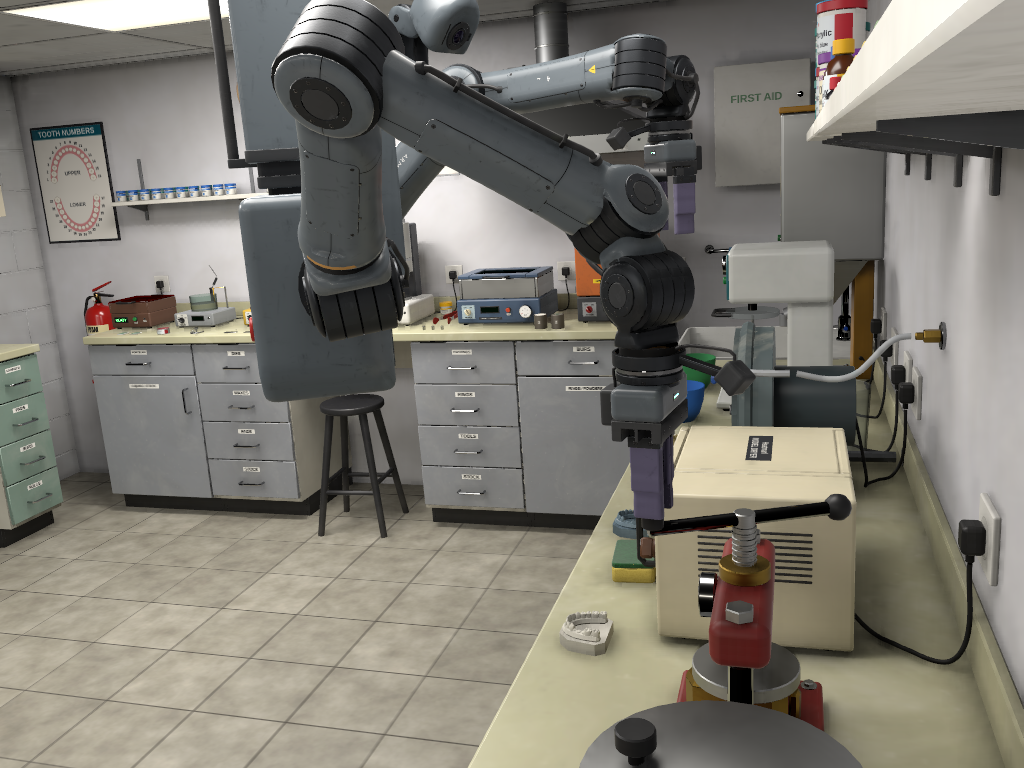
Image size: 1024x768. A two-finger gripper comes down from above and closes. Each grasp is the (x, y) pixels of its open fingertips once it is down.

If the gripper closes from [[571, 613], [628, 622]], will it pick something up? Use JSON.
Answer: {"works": false, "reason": "misses"}

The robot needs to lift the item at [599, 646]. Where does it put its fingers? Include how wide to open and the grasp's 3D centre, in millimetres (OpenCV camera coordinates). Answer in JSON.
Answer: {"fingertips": [[552, 637], [619, 635]], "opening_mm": 90, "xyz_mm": [99, 339, 1253]}

